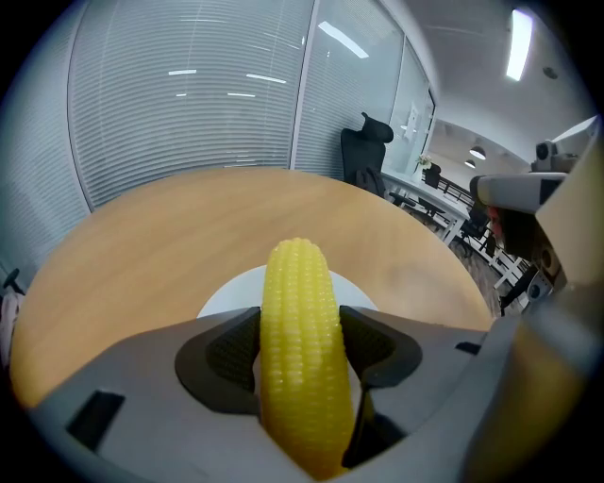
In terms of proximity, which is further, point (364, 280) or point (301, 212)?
point (301, 212)

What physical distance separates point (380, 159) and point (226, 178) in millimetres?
1208

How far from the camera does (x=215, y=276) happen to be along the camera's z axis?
125mm

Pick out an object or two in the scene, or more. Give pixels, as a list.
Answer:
- small round white plate (229, 294)
- glossy yellow corn cob (298, 282)

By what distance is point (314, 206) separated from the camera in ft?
0.971

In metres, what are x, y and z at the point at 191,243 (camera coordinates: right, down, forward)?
(-0.137, 0.005, 0.152)

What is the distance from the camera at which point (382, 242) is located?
218 mm

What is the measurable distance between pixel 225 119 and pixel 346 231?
66.8 centimetres

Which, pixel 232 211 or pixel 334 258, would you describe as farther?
pixel 232 211

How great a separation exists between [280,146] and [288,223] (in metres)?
0.654

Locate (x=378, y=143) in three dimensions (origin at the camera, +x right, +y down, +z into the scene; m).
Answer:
(0.621, -0.767, 0.929)

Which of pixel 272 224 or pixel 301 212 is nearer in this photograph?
pixel 272 224

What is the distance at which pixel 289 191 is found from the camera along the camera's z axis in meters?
0.347

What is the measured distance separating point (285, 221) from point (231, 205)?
0.372 feet

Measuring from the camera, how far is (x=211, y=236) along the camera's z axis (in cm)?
17.0

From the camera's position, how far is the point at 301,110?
596mm

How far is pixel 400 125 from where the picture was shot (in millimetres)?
1151

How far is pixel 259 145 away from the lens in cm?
60.8
